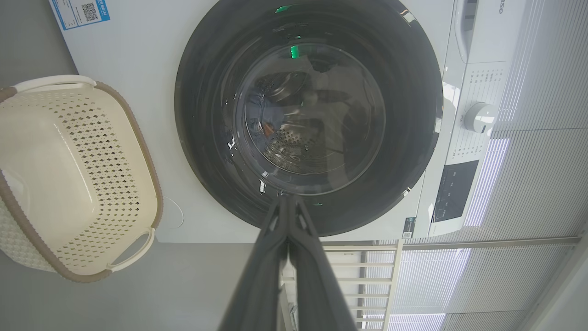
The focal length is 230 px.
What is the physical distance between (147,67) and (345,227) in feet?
1.535

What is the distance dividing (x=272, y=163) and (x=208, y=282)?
66.3cm

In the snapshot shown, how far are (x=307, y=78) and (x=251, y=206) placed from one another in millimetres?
270

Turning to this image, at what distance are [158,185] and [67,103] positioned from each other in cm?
19.2

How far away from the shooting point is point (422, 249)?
3.882ft

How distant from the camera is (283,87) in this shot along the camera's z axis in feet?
1.394

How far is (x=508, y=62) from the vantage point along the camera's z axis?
1.087 feet

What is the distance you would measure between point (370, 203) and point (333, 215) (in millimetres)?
76

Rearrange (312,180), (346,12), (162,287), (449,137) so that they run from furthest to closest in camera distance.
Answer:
(162,287) > (312,180) > (449,137) > (346,12)

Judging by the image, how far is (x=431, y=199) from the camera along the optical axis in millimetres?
451

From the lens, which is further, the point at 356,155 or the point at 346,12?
the point at 356,155

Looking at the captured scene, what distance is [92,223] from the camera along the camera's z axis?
1.350 feet

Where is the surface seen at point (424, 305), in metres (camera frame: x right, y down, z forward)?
(0.826, 0.922, 1.368)

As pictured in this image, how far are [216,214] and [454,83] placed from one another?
1.703 feet

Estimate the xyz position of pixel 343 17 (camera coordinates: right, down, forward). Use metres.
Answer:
(0.071, -0.202, 0.313)

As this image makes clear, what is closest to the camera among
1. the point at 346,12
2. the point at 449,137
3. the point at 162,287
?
the point at 346,12

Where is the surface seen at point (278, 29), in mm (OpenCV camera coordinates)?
(-22, -197, 335)

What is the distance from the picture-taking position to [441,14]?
29.9 cm

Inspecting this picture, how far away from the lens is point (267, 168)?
0.484 m

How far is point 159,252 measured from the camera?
0.602m

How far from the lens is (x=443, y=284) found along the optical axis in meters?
1.248

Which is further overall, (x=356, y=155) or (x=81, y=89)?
(x=356, y=155)

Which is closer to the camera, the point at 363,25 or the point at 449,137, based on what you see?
the point at 363,25
